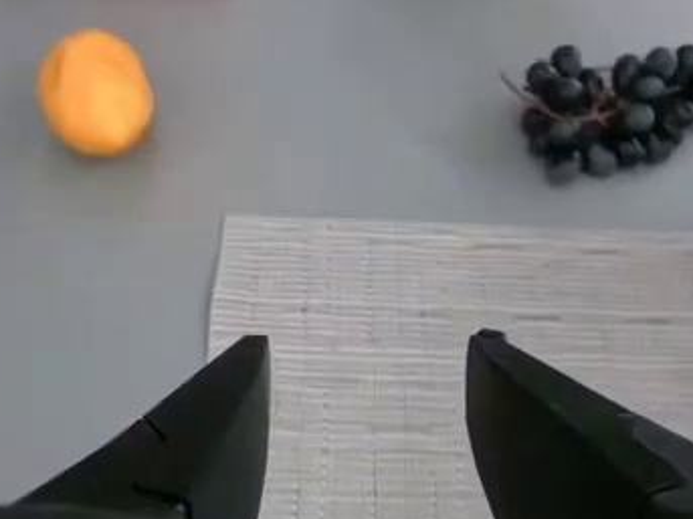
**mat visible? (yes/no)**
Yes

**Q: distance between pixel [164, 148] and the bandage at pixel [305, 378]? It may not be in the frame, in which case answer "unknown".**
unknown

